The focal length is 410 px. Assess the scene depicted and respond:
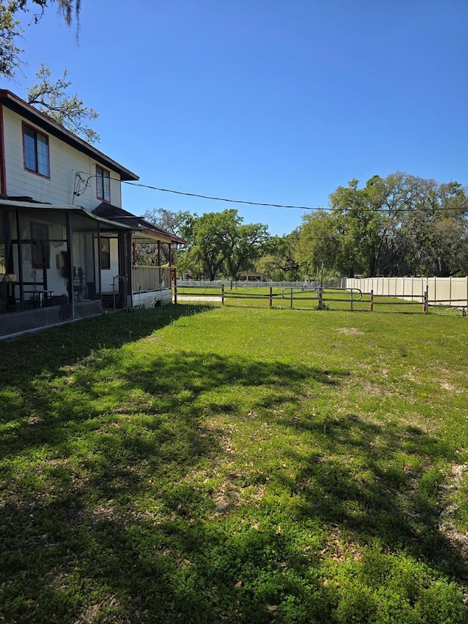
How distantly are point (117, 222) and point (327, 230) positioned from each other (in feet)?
148

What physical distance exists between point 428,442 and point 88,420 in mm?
3542

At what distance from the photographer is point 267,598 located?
7.19ft

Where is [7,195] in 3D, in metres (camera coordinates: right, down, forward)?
(-5.68, -2.93, 10.16)

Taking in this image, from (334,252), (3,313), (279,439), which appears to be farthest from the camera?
(334,252)

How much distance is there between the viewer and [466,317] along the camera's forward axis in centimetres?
1616

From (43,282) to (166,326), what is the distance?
13.6 ft

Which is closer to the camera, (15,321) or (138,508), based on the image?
(138,508)

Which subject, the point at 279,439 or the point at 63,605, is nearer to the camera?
the point at 63,605

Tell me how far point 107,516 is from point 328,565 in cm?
148

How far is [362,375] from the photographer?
21.9ft

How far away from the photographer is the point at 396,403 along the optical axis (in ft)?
17.5

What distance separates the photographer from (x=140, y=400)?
4934 millimetres

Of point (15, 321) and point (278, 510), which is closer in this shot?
point (278, 510)

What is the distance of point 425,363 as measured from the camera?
7.70 meters

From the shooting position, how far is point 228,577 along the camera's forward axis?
232 cm

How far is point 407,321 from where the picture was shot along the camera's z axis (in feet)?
46.2

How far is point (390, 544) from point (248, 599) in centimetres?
105

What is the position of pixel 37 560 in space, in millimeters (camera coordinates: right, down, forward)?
(-1146, 1454, 2376)

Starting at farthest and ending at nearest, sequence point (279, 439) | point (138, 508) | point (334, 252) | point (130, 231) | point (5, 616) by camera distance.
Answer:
1. point (334, 252)
2. point (130, 231)
3. point (279, 439)
4. point (138, 508)
5. point (5, 616)

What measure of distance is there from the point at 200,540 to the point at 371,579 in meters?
1.04

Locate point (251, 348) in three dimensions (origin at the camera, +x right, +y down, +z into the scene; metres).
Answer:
(0.37, 0.75, 8.39)

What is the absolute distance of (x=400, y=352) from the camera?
28.2 ft
